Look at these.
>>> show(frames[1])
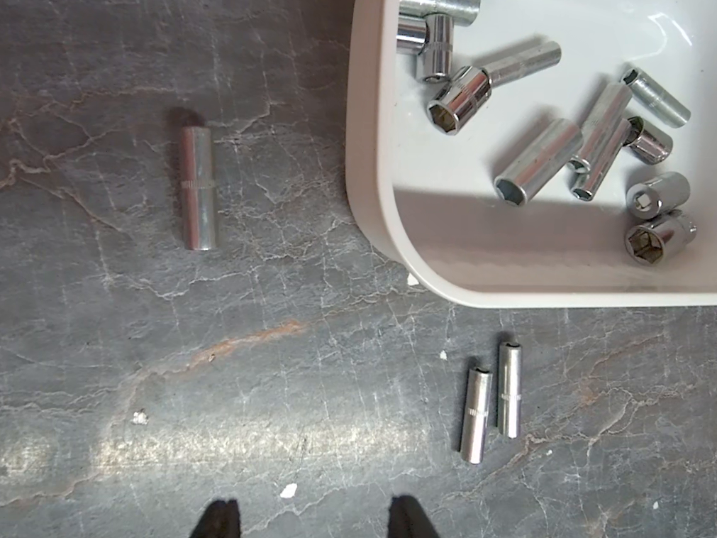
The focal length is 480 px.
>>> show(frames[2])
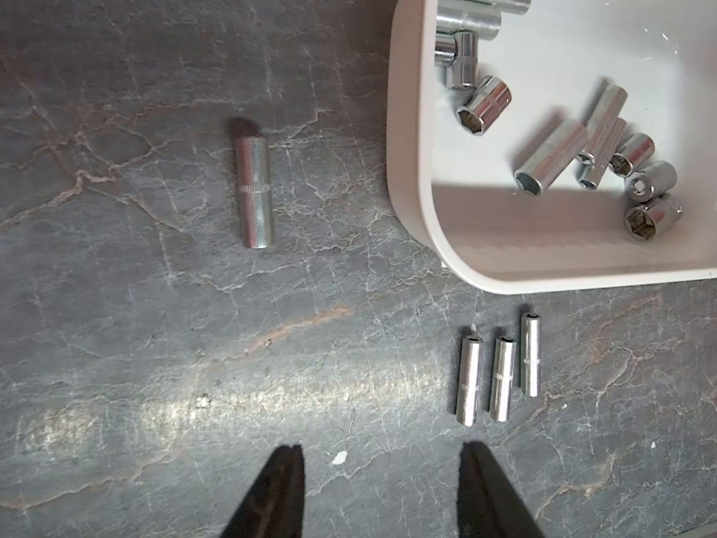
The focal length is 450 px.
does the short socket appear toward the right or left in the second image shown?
right
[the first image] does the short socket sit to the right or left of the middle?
right
